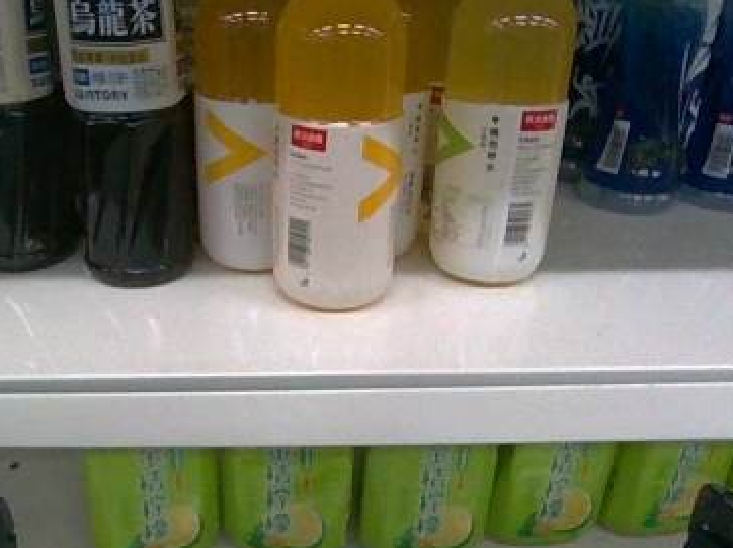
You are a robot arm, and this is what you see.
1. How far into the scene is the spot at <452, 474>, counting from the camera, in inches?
22 in
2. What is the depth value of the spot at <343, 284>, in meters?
0.42 m
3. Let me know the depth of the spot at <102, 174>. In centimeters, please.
41 cm
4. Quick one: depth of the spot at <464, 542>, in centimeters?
60 cm
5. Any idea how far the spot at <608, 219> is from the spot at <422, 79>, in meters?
0.20 m
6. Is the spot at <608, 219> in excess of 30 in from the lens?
No
